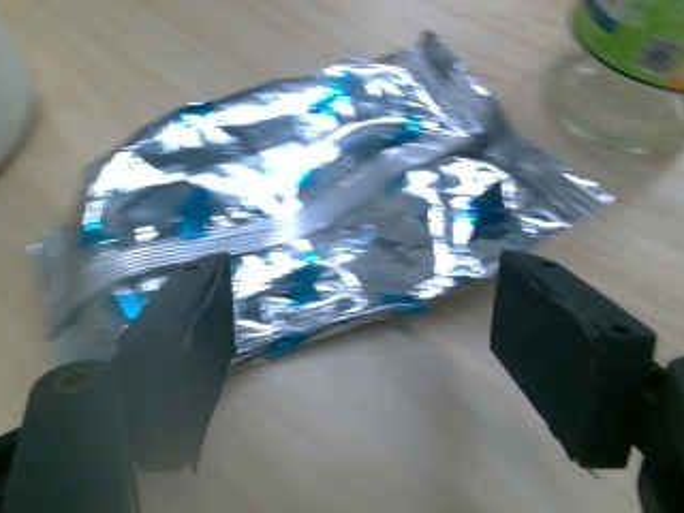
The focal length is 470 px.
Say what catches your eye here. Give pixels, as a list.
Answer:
- clear bottle [670,65]

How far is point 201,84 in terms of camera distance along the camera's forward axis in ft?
0.637

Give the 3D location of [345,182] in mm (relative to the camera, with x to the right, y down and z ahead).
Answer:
(1, -25, 157)

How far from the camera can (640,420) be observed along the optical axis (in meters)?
0.070

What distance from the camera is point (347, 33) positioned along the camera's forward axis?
20.9cm

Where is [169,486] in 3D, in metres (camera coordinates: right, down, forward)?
(-0.046, 0.062, 0.122)

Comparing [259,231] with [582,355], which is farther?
[259,231]

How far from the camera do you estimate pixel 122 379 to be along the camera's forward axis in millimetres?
64

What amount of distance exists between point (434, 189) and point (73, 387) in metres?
0.121

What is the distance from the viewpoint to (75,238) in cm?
15.0

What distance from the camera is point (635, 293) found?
0.148m

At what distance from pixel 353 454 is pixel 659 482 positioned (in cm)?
7.7

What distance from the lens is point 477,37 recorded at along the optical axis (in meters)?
0.207

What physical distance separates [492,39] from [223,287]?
176 millimetres

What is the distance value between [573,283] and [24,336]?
15.4 cm

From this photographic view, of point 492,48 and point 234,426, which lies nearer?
point 234,426

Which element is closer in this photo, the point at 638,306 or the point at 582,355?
the point at 582,355

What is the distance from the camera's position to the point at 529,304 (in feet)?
0.286
